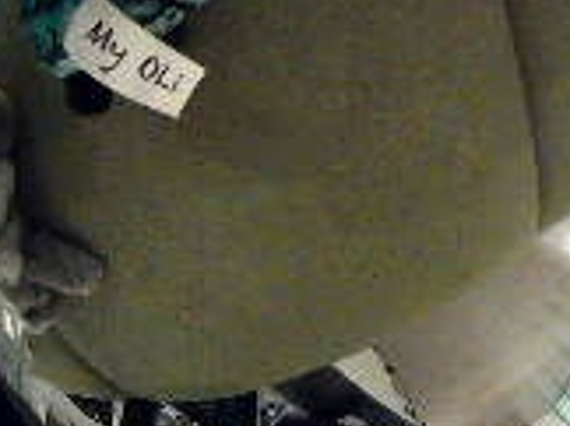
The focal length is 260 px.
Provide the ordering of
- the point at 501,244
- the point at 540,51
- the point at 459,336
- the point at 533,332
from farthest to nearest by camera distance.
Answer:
the point at 533,332 → the point at 459,336 → the point at 501,244 → the point at 540,51

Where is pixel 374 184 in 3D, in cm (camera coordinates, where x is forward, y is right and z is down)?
(15.8, 5.4, -1.6)

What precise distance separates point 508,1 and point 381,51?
10.8cm

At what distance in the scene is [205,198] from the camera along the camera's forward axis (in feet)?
0.55

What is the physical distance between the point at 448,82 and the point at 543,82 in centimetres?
9.5

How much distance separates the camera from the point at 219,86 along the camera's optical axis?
0.14 meters

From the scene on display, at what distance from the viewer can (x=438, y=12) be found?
0.347 ft

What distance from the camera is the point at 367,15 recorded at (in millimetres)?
113

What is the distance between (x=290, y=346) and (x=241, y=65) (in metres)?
0.21

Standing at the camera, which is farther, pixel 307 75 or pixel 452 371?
pixel 452 371

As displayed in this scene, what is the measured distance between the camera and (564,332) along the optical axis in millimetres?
1162

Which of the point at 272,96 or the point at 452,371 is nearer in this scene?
the point at 272,96

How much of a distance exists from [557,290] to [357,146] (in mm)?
1608

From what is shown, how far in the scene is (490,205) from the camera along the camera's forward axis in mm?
166

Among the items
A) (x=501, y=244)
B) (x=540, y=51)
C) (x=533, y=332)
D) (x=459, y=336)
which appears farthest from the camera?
(x=533, y=332)

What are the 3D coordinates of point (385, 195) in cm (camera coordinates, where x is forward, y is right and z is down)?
(16.1, 6.2, -1.0)

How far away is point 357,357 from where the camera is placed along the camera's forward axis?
22.94 inches

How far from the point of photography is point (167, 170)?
0.523 feet

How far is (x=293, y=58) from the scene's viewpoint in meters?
0.13

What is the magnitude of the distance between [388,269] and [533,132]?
0.16 m

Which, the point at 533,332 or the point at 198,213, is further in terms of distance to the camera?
the point at 533,332

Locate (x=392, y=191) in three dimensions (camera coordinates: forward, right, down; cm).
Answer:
(16.0, 6.7, -1.2)

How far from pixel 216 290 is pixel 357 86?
0.17m
